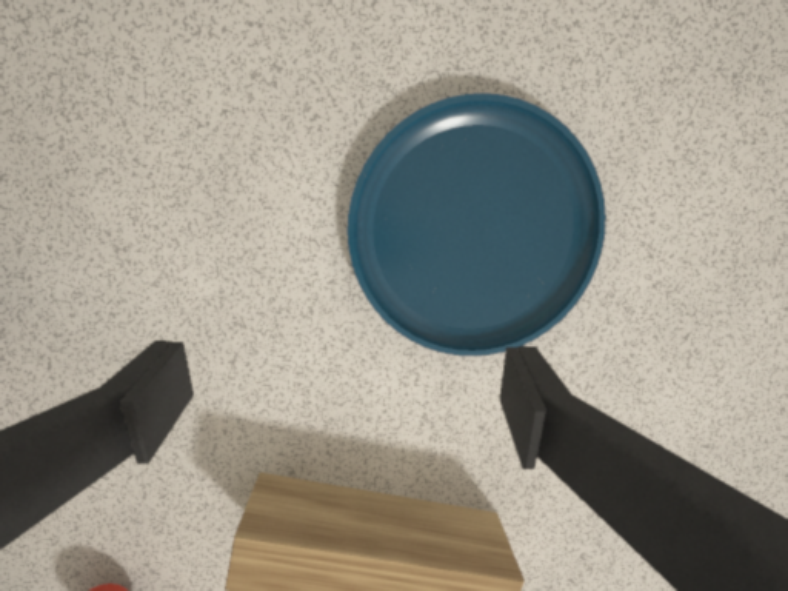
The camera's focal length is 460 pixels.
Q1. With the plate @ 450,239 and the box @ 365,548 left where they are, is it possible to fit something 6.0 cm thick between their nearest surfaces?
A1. Yes.

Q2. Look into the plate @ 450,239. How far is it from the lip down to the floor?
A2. Roughly 1.0 cm.

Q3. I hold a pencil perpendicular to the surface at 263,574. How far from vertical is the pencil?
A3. Roughly 0 deg.

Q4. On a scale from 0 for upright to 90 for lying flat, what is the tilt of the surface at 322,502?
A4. Roughly 0 deg.

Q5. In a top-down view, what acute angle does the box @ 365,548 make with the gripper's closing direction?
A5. Roughly 12 deg.

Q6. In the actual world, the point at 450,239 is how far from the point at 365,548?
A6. Roughly 18.0 cm.

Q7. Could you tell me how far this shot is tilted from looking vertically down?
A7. Roughly 13 deg.

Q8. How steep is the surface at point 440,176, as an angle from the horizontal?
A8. Roughly 0 deg.

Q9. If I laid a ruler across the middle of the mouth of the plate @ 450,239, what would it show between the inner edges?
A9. Roughly 14.0 cm.

